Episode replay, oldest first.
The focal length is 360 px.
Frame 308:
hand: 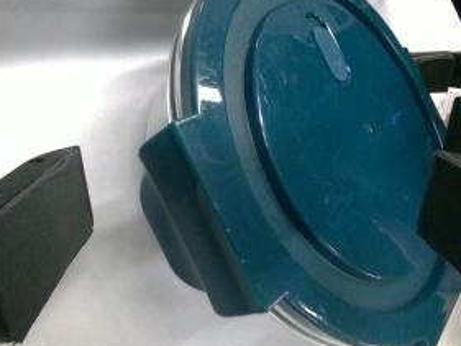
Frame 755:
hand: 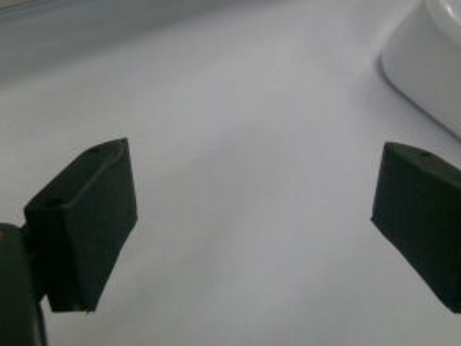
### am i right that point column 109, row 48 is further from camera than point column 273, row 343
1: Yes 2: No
1

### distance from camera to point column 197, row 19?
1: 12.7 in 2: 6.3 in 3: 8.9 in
3

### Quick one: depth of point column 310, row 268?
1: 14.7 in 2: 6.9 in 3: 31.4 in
2

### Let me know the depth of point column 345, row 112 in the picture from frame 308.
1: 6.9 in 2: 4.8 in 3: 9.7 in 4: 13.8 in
2

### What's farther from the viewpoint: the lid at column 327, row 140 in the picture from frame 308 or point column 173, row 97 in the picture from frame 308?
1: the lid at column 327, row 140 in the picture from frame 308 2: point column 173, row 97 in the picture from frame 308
1

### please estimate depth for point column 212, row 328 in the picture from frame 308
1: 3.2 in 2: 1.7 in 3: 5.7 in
3

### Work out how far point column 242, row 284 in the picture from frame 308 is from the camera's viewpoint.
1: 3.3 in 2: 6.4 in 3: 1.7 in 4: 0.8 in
1

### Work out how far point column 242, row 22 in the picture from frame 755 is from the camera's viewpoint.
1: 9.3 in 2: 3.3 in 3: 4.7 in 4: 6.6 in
1

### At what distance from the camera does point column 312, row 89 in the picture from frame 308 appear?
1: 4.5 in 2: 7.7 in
1

